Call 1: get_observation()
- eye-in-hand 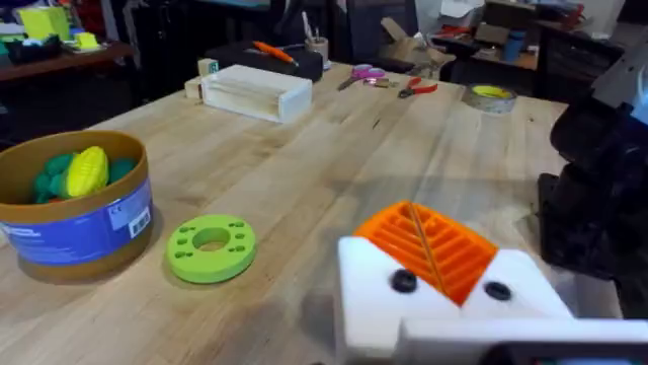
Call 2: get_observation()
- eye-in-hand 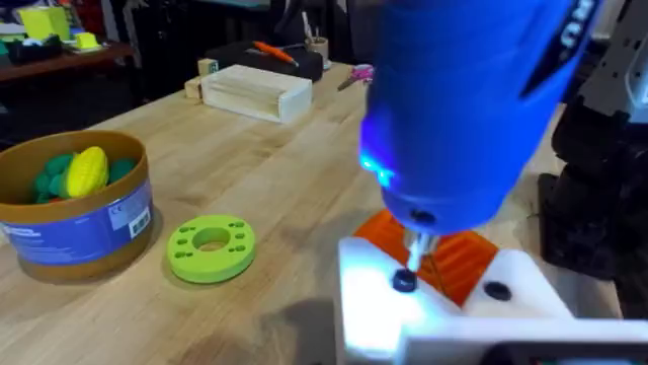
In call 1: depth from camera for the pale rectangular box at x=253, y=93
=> It's 0.681 m away.
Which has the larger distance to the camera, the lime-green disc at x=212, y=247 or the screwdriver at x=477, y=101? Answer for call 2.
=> The lime-green disc, I'd say.
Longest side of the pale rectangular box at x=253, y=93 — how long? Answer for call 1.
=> 0.214 m or so.
